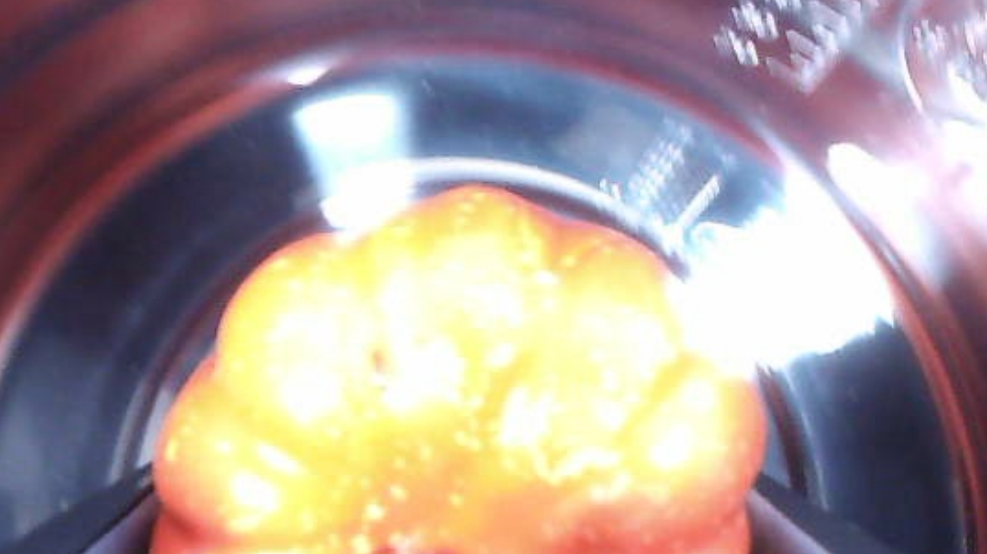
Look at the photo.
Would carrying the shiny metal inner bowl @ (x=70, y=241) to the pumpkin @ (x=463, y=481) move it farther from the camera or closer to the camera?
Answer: Closer.
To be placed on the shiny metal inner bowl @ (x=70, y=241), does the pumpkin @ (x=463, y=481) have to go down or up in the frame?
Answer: Up.
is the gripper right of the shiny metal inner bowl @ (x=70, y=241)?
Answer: Yes.
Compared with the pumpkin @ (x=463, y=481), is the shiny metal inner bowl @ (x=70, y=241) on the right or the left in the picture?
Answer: Left.
